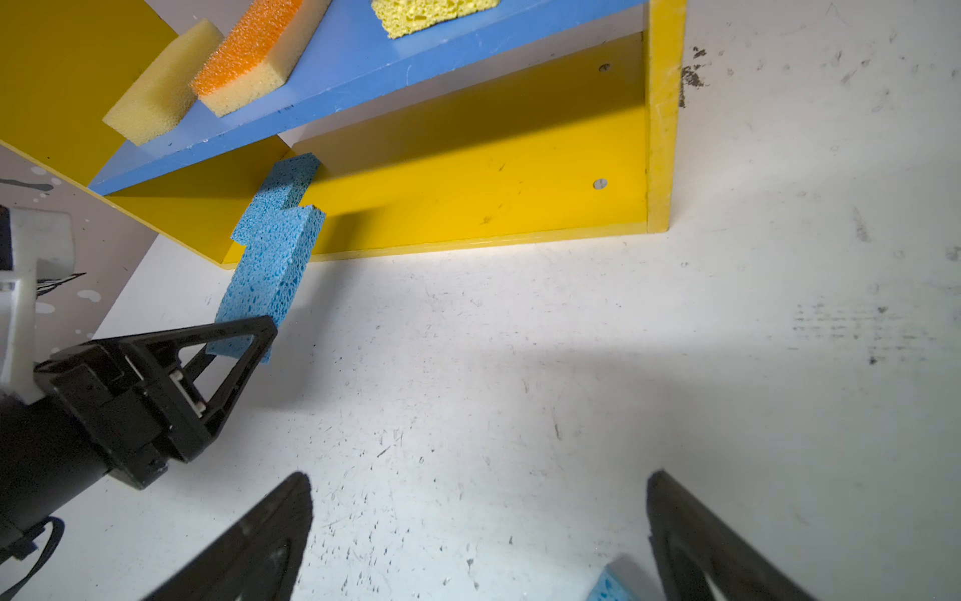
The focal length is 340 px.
How much distance separates the camera from the light-blue sponge near x=278, y=230? 0.281 m
Along the approach axis only, how far from the fingertips to the blue sponge near x=282, y=191? 0.360 m
Please report the up or down distance, in the wrist camera image, between the gripper's pointing line and the light-blue sponge near x=278, y=230. up: 0.008 m
Does the end effector have to travel left to line up with the blue sponge near x=282, y=191? yes
Robot, how far up or down in your own frame do you need to shift to line up with the blue sponge near x=282, y=191? up: 0.012 m
